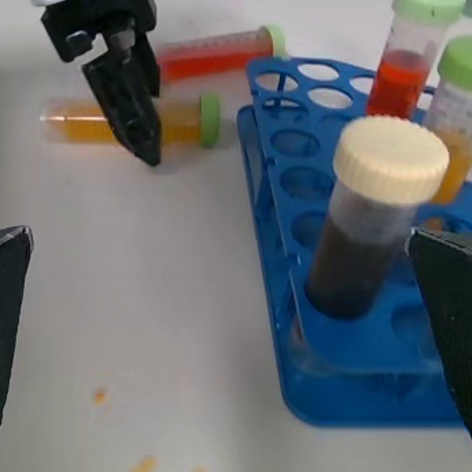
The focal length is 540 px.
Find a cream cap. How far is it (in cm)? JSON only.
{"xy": [390, 159], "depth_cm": 16.1}
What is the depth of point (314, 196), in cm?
26.5
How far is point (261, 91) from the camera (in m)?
0.33
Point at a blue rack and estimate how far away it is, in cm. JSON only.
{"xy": [375, 354], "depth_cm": 19.2}
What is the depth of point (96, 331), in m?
0.25
